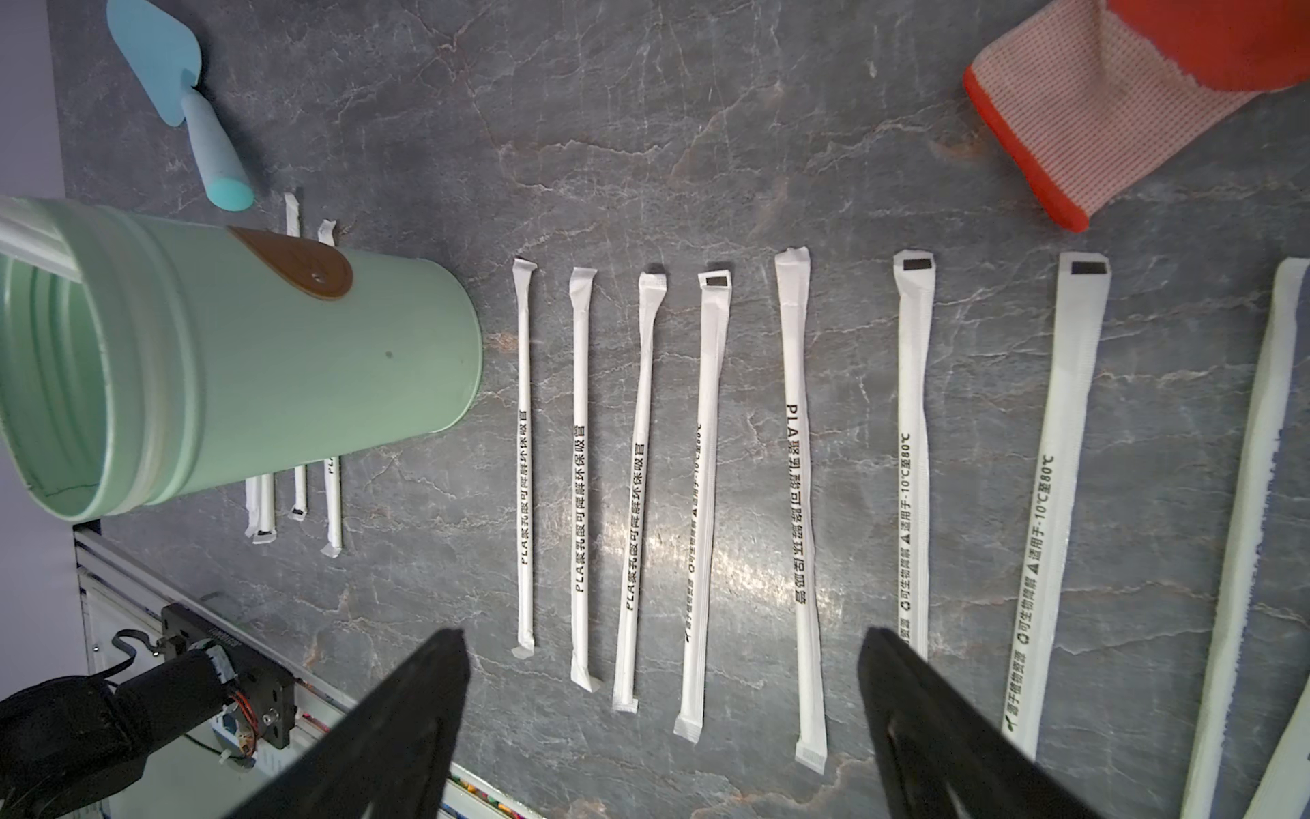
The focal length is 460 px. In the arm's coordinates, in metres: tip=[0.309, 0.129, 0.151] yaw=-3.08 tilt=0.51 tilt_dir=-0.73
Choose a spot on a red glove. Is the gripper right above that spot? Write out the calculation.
Red glove: at (1107, 80)
Spot straight below the gripper: (764, 480)
Error right in the image ≈ 0.114 m
Error up in the image ≈ 0.145 m
Image right, in the arm's axes = (cos(yaw), sin(yaw)) = (cos(-3.08), sin(-3.08)) = (-0.998, -0.062)
Image up, in the arm's axes = (-sin(yaw), cos(yaw)) = (0.062, -0.998)
Move = error right · image right + error up · image up = 0.114 · (-0.998, -0.062) + 0.145 · (0.062, -0.998) = (-0.105, -0.152) m
New position = tip + move = (0.309, 0.129) + (-0.105, -0.152) = (0.204, -0.023) m
Distance to move = √((-0.105)² + (-0.152)²) = 0.185 m
Lined up (within 0.02 m)? 0.185 ≥ 0.02, so no
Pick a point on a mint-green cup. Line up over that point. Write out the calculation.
Mint-green cup: at (184, 377)
Spot straight below the gripper: (764, 480)
Error right in the image ≈ -0.174 m
Error up in the image ≈ 0.049 m
Image right, in the arm's axes = (cos(yaw), sin(yaw)) = (cos(-3.08), sin(-3.08)) = (-0.998, -0.062)
Image up, in the arm's axes = (-sin(yaw), cos(yaw)) = (0.062, -0.998)
Move = error right · image right + error up · image up = -0.174 · (-0.998, -0.062) + 0.049 · (0.062, -0.998) = (0.177, -0.038) m
New position = tip + move = (0.309, 0.129) + (0.177, -0.038) = (0.486, 0.091) m
Distance to move = √(0.177² + (-0.038)²) = 0.181 m
Already lined up (within 0.02 m)? 0.181 ≥ 0.02, so no
